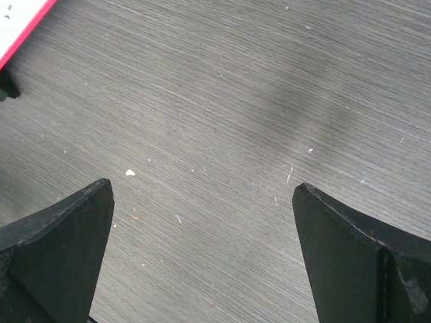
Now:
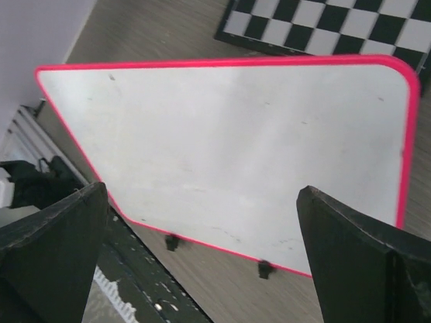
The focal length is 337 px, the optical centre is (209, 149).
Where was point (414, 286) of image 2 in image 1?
on the gripper
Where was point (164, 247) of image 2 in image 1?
hidden
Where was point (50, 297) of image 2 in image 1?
on the gripper
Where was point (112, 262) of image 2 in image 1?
out of view
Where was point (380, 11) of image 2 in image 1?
out of view
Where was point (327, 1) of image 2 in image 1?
out of view
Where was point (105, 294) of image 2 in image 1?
out of view
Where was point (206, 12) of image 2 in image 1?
out of view
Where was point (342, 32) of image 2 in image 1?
out of view
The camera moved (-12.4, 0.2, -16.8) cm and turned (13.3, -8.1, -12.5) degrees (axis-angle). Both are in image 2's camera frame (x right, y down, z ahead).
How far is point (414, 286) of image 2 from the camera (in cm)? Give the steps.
Same point in image 1: it moves with the camera, so can't triangulate
Depth by eye ~ 6.5 cm
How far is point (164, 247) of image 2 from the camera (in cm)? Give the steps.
Same point in image 1: hidden, so can't triangulate
Depth by eye ~ 57.4 cm
